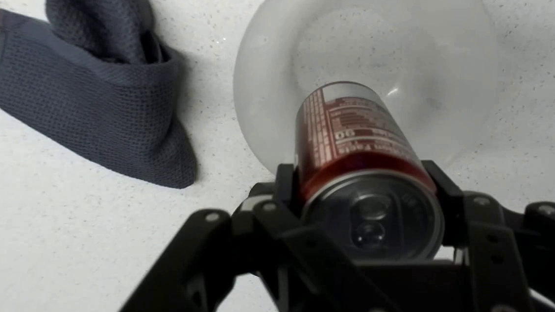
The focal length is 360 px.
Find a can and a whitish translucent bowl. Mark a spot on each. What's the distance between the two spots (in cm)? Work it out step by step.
Can: pixel (355, 123), depth ≈ 14.9 cm
Whitish translucent bowl: pixel (262, 70), depth ≈ 27.6 cm
Difference across the image ≈ 6.9 cm
Depth difference = 27.6 - 14.9 = 12.7 cm
Distance = √(difference across the image² + depth difference²) = √(6.9² + 12.7²) = 14.5 cm
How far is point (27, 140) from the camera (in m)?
0.388
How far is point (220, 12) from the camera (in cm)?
32.2
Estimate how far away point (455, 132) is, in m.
0.320
